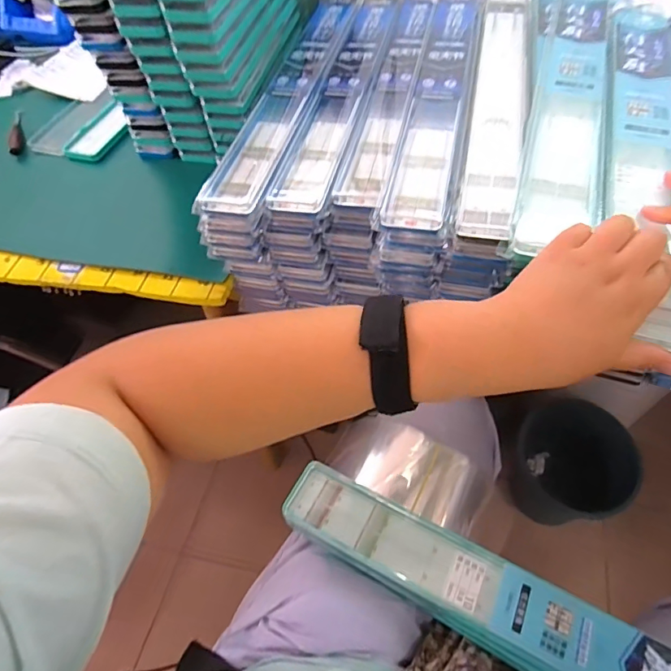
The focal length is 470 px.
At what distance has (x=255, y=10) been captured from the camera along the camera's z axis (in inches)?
22.70

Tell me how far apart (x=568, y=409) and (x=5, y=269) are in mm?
962

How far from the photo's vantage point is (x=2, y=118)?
0.784 m

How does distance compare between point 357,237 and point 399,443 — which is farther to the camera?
point 399,443

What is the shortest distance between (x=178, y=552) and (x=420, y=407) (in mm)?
816

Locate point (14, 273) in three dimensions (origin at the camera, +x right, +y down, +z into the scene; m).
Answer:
(-0.367, -0.076, 0.579)

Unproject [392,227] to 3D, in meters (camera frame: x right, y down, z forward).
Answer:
(0.052, -0.096, 0.399)

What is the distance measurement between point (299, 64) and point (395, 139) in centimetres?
19.4

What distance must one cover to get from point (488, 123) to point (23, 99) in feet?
2.608

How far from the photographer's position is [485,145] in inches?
17.58

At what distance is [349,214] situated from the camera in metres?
0.461

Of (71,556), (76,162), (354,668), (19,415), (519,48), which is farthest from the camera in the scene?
(76,162)

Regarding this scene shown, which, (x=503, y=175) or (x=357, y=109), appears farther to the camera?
(x=357, y=109)

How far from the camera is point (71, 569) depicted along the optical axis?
7.94 inches

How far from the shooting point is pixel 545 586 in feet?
1.280

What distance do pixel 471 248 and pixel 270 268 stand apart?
22.0cm

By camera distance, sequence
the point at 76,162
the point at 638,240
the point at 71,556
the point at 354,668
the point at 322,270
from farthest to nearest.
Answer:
the point at 76,162 → the point at 322,270 → the point at 354,668 → the point at 638,240 → the point at 71,556

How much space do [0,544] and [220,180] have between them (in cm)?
37.2

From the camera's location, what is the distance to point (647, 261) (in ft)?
0.854

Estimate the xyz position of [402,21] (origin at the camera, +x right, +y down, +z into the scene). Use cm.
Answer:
(9.4, -43.3, 60.4)

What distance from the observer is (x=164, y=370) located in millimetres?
260

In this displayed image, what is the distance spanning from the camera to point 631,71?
41.6cm

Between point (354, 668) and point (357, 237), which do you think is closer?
point (354, 668)
